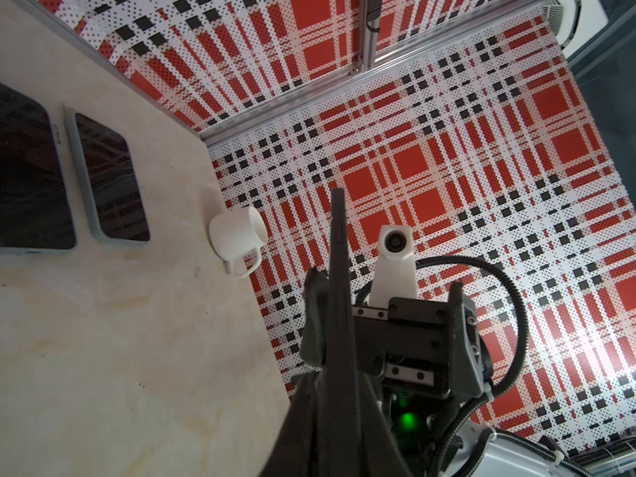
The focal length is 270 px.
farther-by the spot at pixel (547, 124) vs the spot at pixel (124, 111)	0.212 metres
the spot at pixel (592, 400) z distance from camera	0.595 metres
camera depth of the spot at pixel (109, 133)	0.358 metres
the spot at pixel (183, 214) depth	0.481 metres
